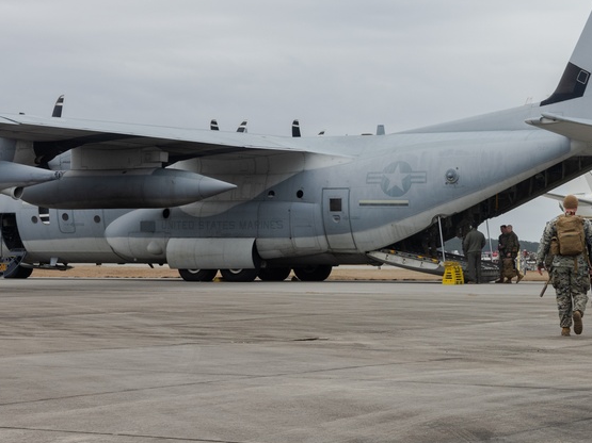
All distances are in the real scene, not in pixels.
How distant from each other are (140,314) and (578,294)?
690cm

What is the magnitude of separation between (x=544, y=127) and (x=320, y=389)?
15991 mm

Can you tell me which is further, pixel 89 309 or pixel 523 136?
pixel 523 136

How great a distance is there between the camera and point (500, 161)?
25869 mm

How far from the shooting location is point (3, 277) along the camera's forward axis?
3413 centimetres

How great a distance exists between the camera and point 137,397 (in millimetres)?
7944

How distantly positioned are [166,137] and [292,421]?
19325mm

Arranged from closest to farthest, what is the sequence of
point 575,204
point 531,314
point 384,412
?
1. point 384,412
2. point 575,204
3. point 531,314

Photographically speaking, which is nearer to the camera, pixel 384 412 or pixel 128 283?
pixel 384 412

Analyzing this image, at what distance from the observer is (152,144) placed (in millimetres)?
26764

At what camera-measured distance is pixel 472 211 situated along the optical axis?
90.7ft

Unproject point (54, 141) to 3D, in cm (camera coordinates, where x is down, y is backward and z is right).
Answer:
(-198, -2699, -592)

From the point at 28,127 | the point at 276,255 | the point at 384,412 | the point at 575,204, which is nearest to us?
the point at 384,412

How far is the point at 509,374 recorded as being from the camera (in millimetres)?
9198

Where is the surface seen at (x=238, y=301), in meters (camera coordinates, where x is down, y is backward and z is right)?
(1.46, -19.82, -1.04)

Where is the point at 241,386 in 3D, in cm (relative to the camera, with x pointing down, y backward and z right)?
(128, -853, -42)

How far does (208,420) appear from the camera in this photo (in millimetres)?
6943

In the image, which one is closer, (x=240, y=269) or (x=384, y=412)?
(x=384, y=412)

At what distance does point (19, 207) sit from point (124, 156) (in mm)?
6463

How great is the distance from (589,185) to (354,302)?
125 ft

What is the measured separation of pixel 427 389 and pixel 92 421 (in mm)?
2651

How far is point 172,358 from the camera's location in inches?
419

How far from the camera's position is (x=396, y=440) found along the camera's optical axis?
20.4 feet
